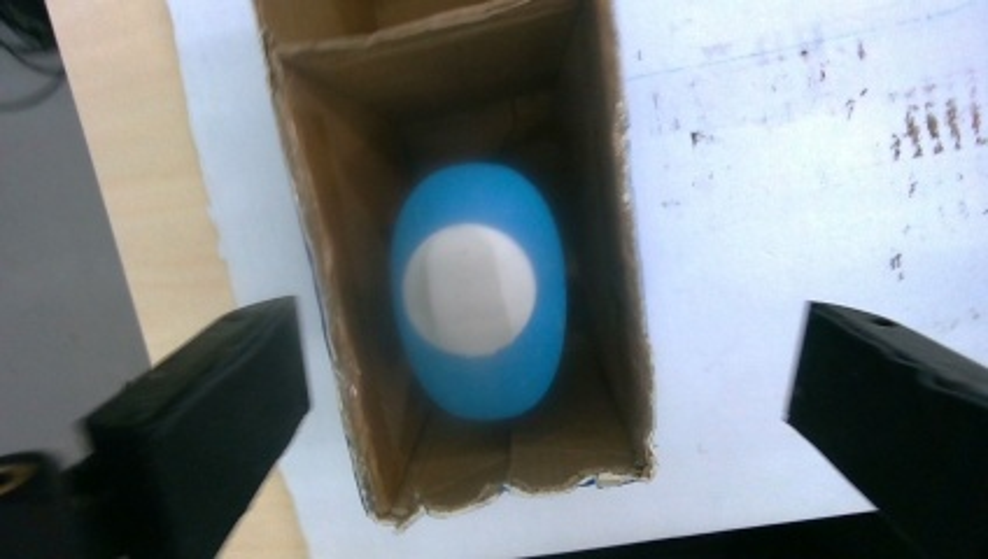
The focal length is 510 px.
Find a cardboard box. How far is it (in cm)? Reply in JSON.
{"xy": [448, 61], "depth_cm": 18.2}
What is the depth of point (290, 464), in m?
0.35
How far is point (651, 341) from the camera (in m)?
0.32
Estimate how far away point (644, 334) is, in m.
0.15
